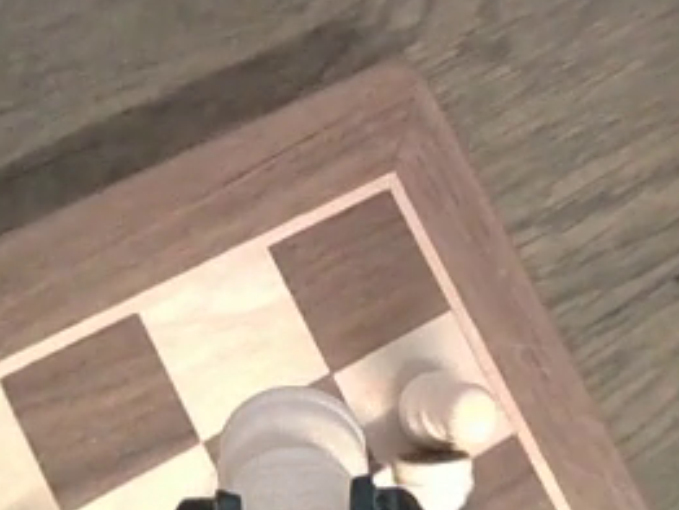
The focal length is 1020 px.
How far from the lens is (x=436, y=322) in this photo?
8.90 inches

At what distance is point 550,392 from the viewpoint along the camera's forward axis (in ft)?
0.756

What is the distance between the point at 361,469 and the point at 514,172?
0.159 meters

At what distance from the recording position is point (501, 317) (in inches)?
9.05

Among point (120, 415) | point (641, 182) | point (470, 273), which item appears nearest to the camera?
point (120, 415)

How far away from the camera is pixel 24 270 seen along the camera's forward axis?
8.08 inches

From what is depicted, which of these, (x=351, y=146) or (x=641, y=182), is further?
(x=641, y=182)

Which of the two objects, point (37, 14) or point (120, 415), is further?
point (37, 14)

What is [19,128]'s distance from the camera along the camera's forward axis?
0.764 feet

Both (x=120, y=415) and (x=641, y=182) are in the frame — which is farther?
(x=641, y=182)

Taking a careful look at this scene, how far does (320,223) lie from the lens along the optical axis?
8.75 inches

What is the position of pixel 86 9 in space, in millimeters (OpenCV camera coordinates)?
(-61, -60, 241)

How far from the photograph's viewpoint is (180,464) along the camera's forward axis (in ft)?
0.683

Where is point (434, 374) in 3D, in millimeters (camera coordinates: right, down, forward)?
(20, 25, 220)

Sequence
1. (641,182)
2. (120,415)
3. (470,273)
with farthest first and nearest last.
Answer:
(641,182)
(470,273)
(120,415)

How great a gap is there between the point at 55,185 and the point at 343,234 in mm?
69

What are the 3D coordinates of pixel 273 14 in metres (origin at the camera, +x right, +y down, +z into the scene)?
(-0.017, -0.061, 0.252)

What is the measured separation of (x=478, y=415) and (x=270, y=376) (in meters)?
0.045

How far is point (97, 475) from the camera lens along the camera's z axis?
20.4 cm

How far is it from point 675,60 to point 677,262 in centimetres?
5.6

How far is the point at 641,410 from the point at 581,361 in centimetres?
2.0

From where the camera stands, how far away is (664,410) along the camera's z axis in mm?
266

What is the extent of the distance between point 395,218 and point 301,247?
2.2 centimetres
